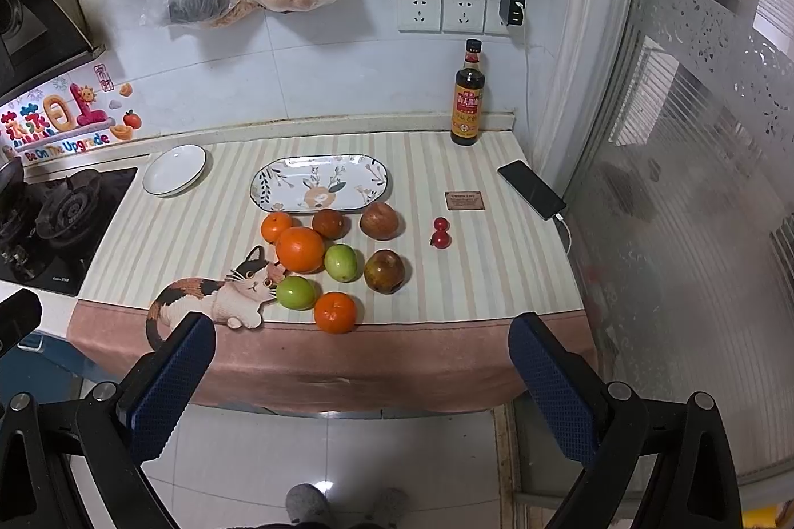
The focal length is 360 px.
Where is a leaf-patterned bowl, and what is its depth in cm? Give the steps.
Location: (299, 185)
Opposite edges: (250, 187), (386, 181)
Apparent span = sqrt((386 - 250)^2 + (187 - 181)^2) = 136 px
Actual span: about 27.5 cm
Distance from the camera = focal length * actual span / apparent span = 360 * 27.5 / 136 = 72.8 cm
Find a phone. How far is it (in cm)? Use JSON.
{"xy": [518, 175], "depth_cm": 69.1}
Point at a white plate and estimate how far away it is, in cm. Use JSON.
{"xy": [175, 169], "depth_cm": 78.2}
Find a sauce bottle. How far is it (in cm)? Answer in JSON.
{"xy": [470, 79], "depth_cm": 65.4}
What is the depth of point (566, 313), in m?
0.491
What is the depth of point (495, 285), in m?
0.542
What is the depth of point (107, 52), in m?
0.617
